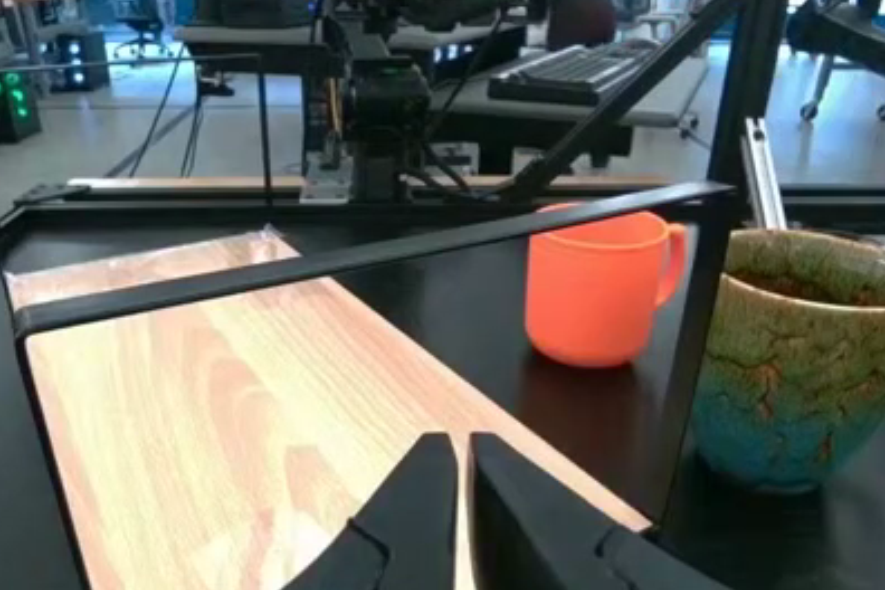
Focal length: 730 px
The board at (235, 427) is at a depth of 35.1 cm.
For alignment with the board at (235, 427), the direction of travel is left.
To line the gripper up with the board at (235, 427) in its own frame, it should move 8.8 cm left and 10.2 cm down.
